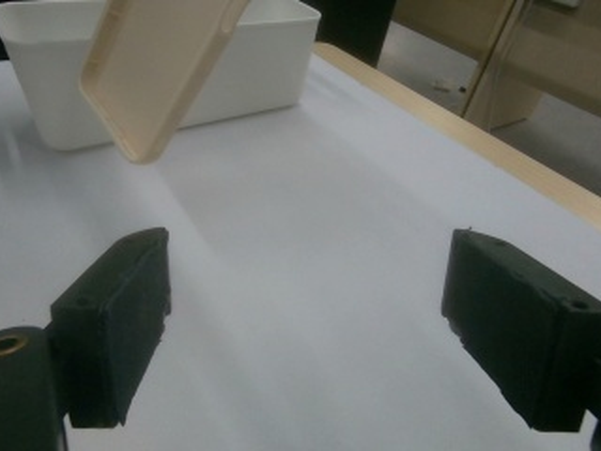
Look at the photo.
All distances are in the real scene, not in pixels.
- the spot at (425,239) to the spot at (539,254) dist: 3.5 inches
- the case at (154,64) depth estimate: 8.4 inches
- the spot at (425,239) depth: 12.6 inches
